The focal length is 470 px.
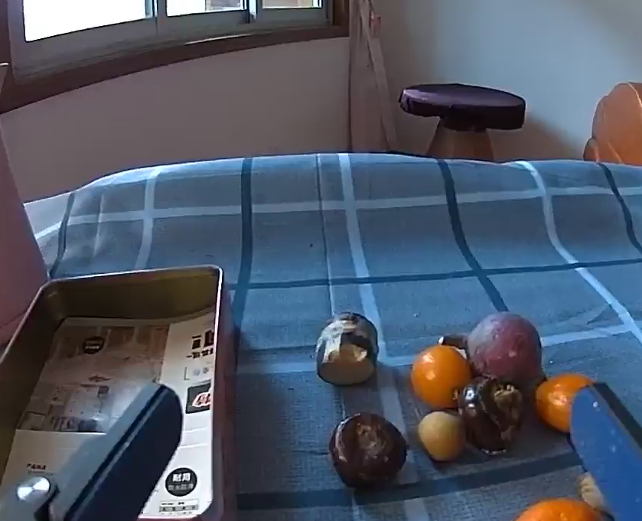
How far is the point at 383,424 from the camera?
23.5cm

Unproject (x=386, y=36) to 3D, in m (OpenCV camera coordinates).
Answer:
(0.351, -1.296, 2.467)

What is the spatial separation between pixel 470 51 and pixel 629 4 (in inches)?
37.37

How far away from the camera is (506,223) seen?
45.6cm

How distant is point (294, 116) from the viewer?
6.709 feet

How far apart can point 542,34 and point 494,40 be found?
0.270 metres

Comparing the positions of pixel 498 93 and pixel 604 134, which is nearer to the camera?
pixel 604 134

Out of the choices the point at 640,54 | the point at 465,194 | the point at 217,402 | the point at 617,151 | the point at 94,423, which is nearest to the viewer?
the point at 217,402

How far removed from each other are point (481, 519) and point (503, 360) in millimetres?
94

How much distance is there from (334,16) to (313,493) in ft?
7.870

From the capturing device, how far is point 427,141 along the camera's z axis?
8.330 ft

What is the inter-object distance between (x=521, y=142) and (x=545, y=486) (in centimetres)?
255.0

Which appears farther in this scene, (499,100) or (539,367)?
(499,100)

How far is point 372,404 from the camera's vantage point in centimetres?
27.9

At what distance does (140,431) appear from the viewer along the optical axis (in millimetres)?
94

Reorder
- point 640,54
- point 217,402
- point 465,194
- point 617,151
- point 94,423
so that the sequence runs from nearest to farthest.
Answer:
point 217,402 → point 94,423 → point 465,194 → point 617,151 → point 640,54

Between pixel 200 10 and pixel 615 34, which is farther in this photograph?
pixel 615 34

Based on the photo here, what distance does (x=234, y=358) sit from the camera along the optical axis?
316mm

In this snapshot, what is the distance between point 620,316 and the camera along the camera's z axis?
331 millimetres

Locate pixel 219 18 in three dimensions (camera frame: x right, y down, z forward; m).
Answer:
(-0.407, -0.907, 1.579)

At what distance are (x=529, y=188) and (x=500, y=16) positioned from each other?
2206 mm

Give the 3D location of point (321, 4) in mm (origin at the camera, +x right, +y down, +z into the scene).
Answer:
(-29, -1293, 2118)

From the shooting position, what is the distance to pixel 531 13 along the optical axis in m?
2.053
